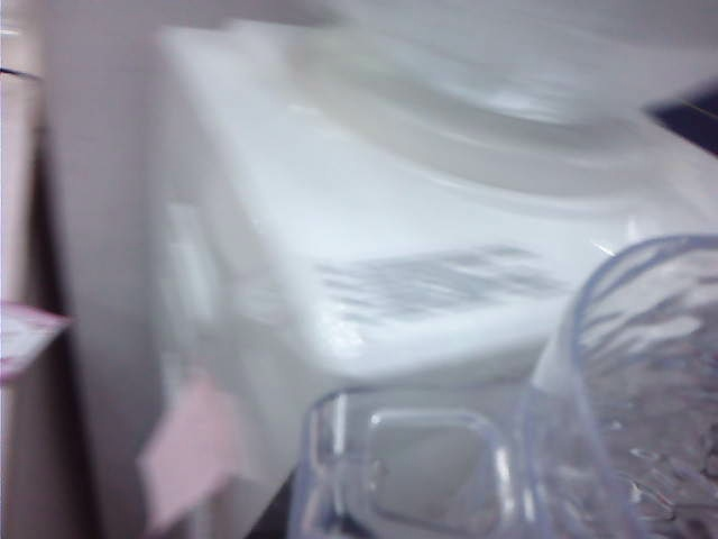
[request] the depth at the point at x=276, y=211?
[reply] The camera sees the point at x=276, y=211 at a depth of 0.162 m.
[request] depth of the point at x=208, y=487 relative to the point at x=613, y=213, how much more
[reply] The depth of the point at x=208, y=487 minus the depth of the point at x=613, y=213 comes out to 0.045 m.
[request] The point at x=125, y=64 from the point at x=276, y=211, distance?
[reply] From the point at x=125, y=64 to the point at x=276, y=211 it is 0.241 m.
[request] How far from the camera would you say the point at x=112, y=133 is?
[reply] Relative to the camera, the point at x=112, y=133 sits at a depth of 0.356 m.
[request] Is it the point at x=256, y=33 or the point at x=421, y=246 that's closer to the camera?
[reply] Comparing the point at x=256, y=33 and the point at x=421, y=246, the smaller distance from the camera belongs to the point at x=421, y=246.
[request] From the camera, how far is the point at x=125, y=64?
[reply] The distance between the lens and the point at x=125, y=64 is 0.331 m.
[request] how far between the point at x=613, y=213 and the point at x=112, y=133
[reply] In the real scene, the point at x=613, y=213 and the point at x=112, y=133 are separated by 0.322 m, point to point.
